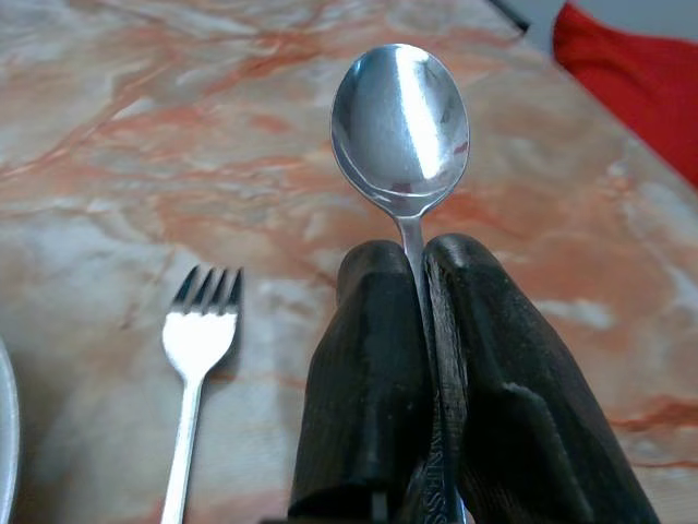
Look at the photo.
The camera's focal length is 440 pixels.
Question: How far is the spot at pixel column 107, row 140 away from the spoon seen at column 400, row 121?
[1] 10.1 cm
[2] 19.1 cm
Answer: 2

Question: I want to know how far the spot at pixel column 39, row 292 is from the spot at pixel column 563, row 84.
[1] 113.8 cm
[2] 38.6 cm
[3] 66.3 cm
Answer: 2

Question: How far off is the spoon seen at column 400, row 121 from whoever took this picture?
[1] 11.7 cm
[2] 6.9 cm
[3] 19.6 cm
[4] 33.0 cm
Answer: 1

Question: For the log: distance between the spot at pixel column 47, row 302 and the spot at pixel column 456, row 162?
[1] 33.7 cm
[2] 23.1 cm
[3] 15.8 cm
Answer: 3

